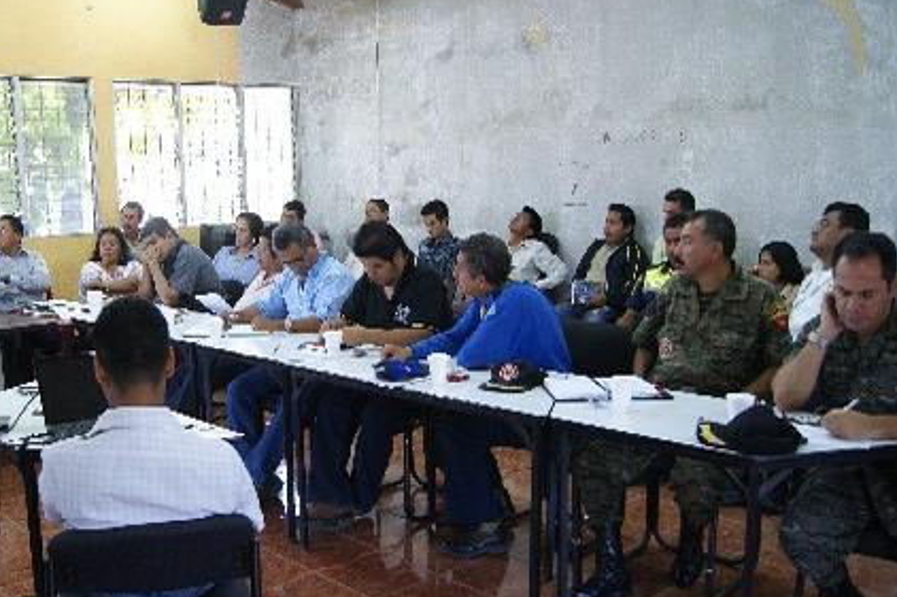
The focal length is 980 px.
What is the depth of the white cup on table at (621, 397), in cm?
299.6
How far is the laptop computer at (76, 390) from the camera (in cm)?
289.5
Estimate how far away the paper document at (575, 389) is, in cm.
318.9
